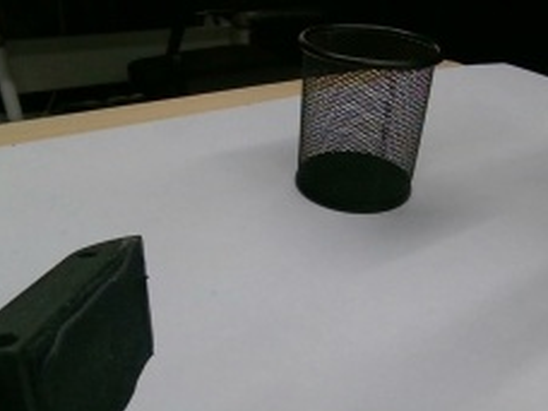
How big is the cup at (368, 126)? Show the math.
Actual size ≈ 12.8 cm
Opposite edges: (367, 212), (370, 25)
Apparent size = √((370 - 367)² + (212 - 25)²) = 187 px
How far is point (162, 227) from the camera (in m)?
0.318
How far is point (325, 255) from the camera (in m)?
0.308
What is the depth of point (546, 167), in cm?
43.7
